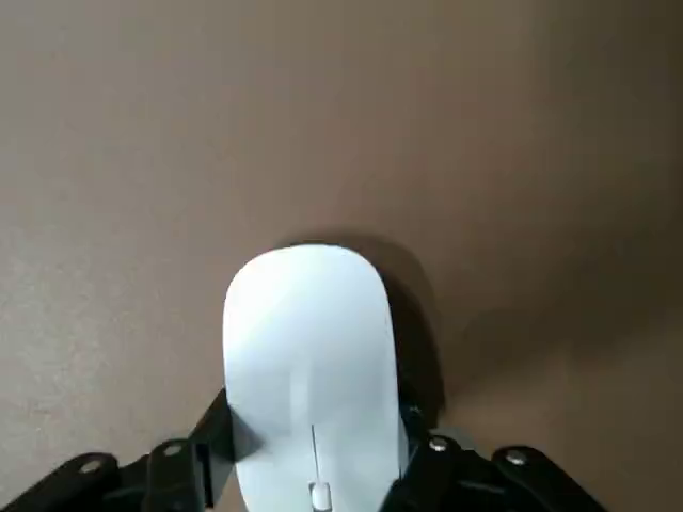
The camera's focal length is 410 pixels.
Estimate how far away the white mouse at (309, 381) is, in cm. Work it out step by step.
Physical size: about 5.7 cm
Opposite edges: (227, 389), (395, 373)
Apparent size = sqrt((395 - 227)^2 + (389 - 373)^2) = 169 px
Distance from the camera = focal length * physical size / apparent size = 410 * 5.7 / 169 = 13.8 cm
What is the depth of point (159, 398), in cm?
16.0
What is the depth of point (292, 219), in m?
0.150
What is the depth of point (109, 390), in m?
0.160
